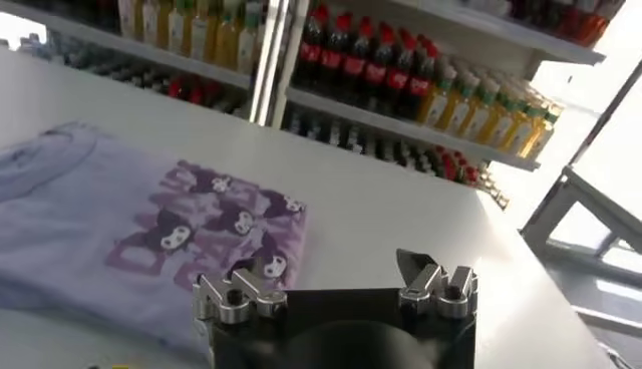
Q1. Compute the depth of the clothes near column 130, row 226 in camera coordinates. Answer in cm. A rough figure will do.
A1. Roughly 29 centimetres from the viewpoint.

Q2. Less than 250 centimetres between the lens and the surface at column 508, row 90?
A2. Yes

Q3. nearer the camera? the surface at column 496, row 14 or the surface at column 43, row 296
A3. The surface at column 43, row 296, it seems.

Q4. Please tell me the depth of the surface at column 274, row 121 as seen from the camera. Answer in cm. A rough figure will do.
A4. The camera is 108 centimetres from the surface at column 274, row 121.

